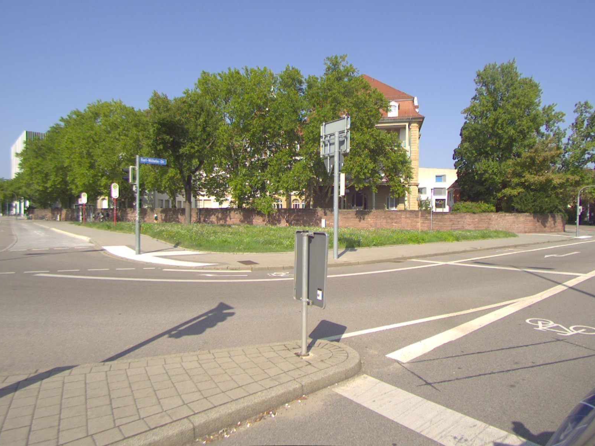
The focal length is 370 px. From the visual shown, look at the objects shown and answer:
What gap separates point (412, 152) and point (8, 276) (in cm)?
5141

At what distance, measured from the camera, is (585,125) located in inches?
1775

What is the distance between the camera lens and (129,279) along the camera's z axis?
28.8 feet

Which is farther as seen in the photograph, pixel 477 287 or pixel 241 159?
pixel 241 159

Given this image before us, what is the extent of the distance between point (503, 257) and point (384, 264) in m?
6.22

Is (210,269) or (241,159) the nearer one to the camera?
(210,269)

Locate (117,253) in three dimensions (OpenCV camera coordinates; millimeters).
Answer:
(-6442, 1057, 13168)

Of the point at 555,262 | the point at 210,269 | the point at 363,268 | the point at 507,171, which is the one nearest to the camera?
the point at 210,269

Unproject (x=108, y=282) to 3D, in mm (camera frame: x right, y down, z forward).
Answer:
(-4261, 1288, 8320)

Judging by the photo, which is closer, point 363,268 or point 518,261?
point 363,268

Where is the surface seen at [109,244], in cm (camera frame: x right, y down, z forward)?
(-802, 89, 1572)

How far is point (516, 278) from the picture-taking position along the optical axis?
32.1 feet

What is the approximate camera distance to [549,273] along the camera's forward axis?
1072 cm

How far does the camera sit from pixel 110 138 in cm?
4847

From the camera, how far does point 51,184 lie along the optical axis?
56.4 metres

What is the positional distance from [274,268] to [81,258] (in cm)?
624

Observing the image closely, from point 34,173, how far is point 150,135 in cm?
4135

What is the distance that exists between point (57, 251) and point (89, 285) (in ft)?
23.5

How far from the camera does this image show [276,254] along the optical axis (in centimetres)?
1425

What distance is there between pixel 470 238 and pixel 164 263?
70.9 feet

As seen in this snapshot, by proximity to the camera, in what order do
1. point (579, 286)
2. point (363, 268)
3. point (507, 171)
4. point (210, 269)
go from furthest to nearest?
point (507, 171)
point (363, 268)
point (210, 269)
point (579, 286)

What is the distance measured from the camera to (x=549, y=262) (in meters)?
13.5

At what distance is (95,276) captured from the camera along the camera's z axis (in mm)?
9008
